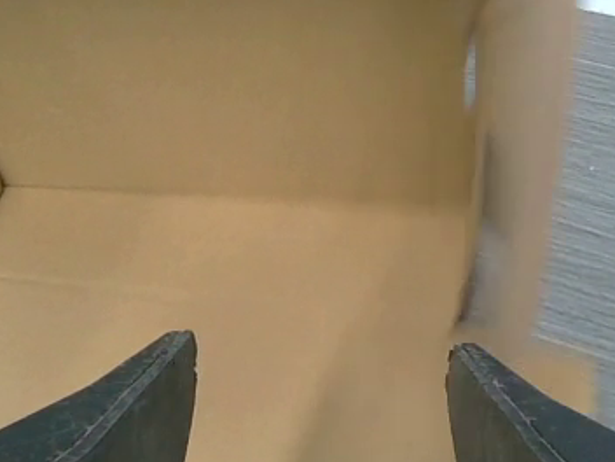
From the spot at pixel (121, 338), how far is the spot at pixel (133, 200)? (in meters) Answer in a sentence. In the real scene, the spot at pixel (121, 338) and the spot at pixel (133, 200) are separated by 0.077 m, point to point.
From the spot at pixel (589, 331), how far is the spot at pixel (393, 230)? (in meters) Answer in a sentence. In the real scene, the spot at pixel (589, 331) and the spot at pixel (393, 230) are separated by 0.100 m, point to point.
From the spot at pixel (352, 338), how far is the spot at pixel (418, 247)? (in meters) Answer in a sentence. In the real scene, the spot at pixel (352, 338) and the spot at pixel (418, 247) are separated by 0.055 m, point to point.
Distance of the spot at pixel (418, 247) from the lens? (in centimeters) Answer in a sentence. From the lens, the spot at pixel (418, 247) is about 32.2 cm away.
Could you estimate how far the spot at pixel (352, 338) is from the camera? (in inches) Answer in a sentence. The spot at pixel (352, 338) appears at a camera distance of 11.9 in.
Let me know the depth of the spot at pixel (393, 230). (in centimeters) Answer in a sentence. The camera sees the spot at pixel (393, 230) at a depth of 32.8 cm.
